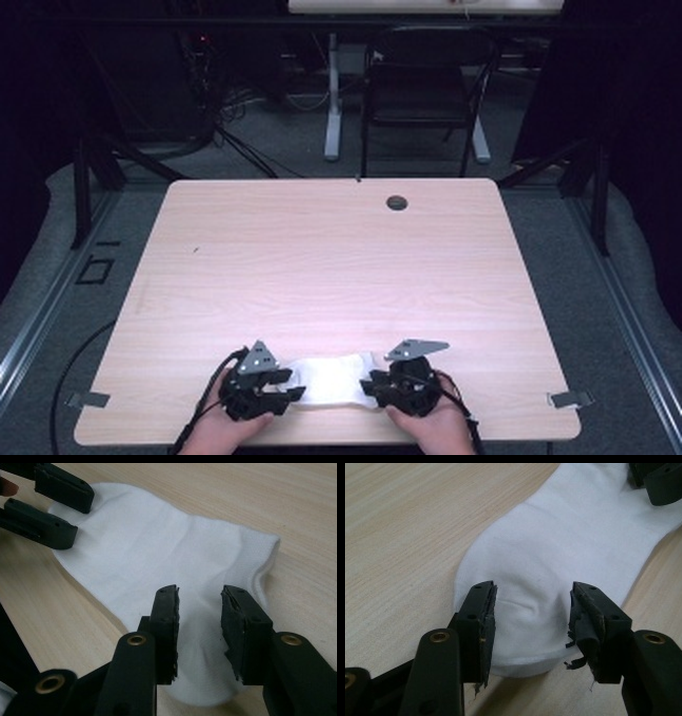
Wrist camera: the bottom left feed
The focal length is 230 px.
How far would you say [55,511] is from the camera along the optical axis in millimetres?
192

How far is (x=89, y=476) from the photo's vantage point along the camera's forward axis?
220 millimetres

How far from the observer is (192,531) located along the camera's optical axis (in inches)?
5.67

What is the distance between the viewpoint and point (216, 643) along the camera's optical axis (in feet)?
0.309

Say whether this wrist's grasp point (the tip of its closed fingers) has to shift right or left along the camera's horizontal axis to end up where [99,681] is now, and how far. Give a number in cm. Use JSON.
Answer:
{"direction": "left", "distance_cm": 3.3}

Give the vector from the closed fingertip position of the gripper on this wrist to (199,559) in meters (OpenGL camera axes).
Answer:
(0.004, 0.024, -0.021)

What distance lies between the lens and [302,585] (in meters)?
0.117

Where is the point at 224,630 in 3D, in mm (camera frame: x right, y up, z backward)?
(22, -16, -88)

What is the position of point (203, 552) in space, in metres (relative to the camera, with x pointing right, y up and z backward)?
(0.021, 0.022, -0.133)

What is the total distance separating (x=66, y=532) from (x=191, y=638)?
0.108m

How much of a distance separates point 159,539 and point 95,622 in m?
0.068

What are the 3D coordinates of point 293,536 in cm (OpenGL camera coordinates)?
(7.3, 3.1, -13.0)

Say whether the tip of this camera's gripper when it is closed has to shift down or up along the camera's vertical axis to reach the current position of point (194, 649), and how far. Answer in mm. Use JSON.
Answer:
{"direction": "down", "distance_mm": 18}

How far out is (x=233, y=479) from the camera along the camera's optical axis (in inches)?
6.43

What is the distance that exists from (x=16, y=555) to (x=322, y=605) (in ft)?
0.745

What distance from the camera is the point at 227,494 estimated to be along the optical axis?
0.521 feet

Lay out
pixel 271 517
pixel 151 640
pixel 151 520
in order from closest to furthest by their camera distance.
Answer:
pixel 151 640 → pixel 271 517 → pixel 151 520

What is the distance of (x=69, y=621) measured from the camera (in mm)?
152

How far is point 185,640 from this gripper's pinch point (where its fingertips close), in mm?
22

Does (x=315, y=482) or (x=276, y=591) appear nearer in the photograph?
(x=276, y=591)

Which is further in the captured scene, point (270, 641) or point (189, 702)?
point (189, 702)

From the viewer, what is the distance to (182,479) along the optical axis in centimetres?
17.9

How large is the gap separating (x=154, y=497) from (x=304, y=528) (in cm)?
10.3

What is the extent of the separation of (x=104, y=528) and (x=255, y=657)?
0.138 m

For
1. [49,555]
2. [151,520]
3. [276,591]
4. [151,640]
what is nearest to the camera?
[151,640]

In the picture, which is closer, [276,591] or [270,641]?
[270,641]

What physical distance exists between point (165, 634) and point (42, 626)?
121 millimetres
